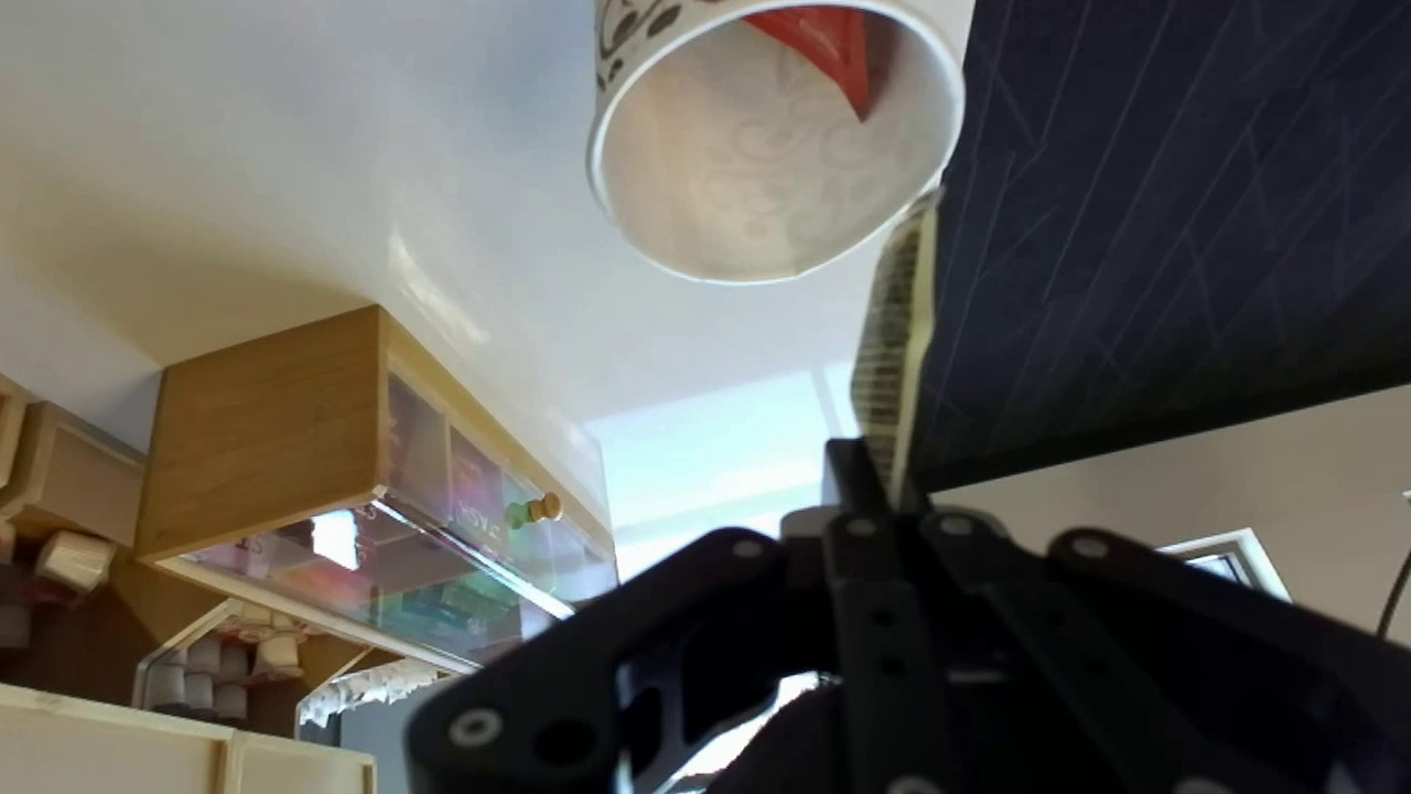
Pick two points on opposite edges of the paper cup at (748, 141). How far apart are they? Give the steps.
Real span ≈ 8.7 cm
Edge pixels: (589, 141), (955, 141)
Span in the image = 955 − 589 = 366 px
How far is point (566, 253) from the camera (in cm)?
36.4
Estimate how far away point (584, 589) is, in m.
0.57
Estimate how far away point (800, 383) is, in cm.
50.3
